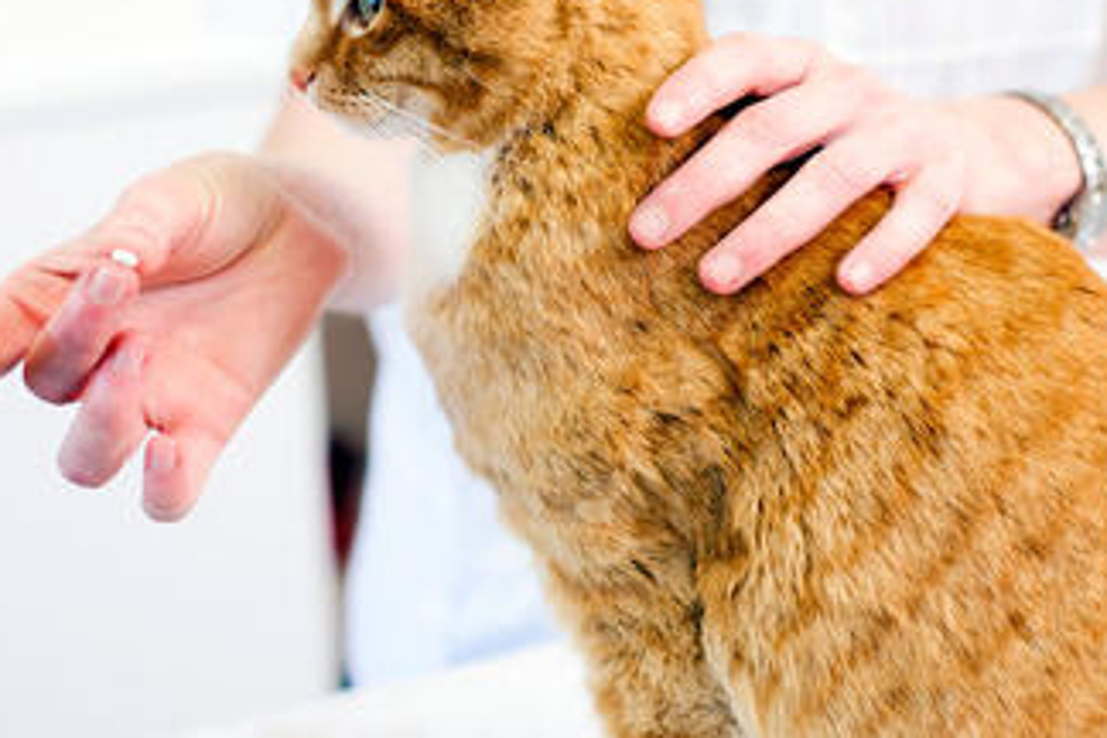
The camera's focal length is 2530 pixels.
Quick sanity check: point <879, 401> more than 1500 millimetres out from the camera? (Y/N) N.
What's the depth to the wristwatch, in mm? 1001 millimetres, roughly.
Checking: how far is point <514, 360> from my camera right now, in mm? Depth: 814 millimetres.
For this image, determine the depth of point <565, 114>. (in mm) Close to 811 millimetres.
